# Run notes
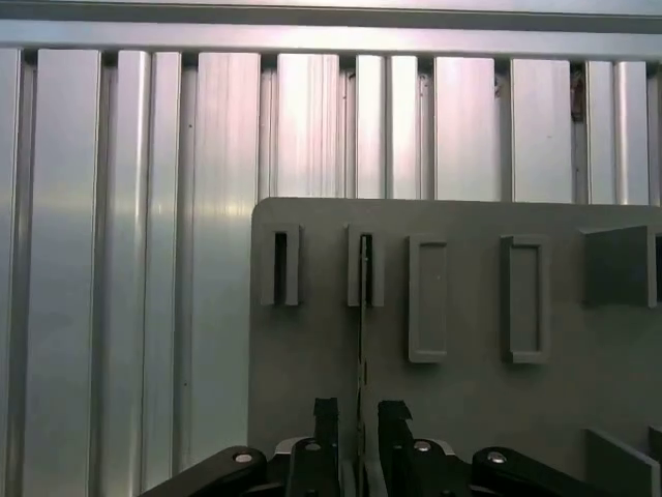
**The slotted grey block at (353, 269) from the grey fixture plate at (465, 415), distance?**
9.0 cm

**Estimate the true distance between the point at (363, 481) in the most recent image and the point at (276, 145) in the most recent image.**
16.2 cm

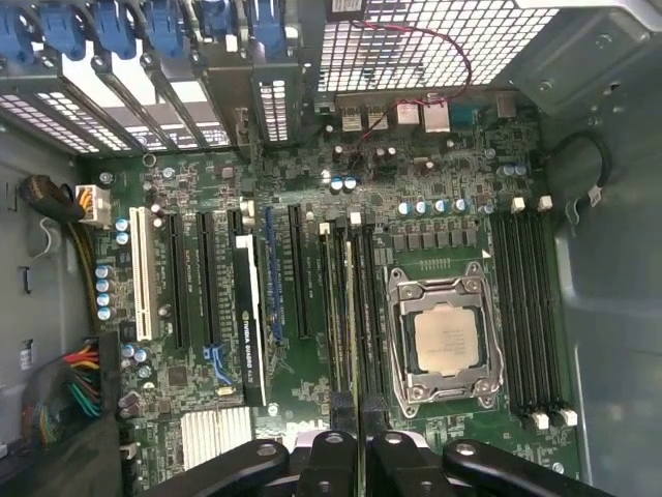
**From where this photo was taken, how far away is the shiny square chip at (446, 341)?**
27.9 cm

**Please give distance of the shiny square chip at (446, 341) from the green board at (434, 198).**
10.1 cm

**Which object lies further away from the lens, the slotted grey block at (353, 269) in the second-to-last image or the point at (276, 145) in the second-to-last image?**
The point at (276, 145) in the second-to-last image

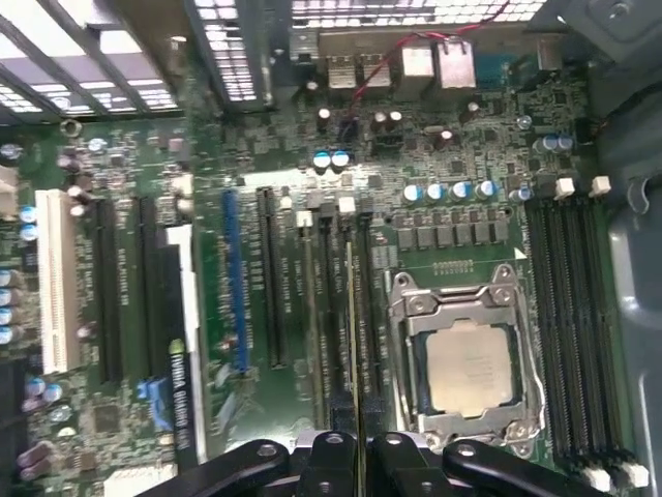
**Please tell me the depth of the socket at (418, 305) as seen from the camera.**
21.1 cm

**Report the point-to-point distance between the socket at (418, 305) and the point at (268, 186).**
9.8 cm

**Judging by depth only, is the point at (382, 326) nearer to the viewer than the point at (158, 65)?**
No

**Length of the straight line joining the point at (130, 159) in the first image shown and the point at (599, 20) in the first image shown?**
25.1 cm

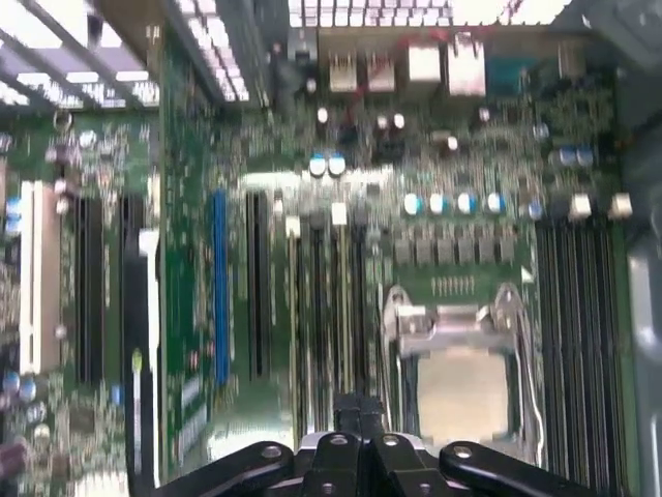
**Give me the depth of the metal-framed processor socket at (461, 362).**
19.5 cm

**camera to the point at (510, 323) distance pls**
19.8 cm

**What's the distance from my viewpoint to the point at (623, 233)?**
20.7 cm

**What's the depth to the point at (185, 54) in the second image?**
17.2 cm

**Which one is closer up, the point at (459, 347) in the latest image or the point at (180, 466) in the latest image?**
The point at (180, 466) in the latest image

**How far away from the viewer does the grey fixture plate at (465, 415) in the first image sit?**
19.3 cm

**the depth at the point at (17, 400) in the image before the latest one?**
18.7 cm

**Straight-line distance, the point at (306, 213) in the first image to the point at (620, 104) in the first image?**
17.2 cm

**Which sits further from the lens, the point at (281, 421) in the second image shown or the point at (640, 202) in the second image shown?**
The point at (281, 421) in the second image shown

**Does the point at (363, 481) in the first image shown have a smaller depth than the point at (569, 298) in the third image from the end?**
Yes

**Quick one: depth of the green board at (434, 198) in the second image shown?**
29.3 cm

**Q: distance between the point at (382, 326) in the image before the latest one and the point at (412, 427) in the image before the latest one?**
5.3 cm

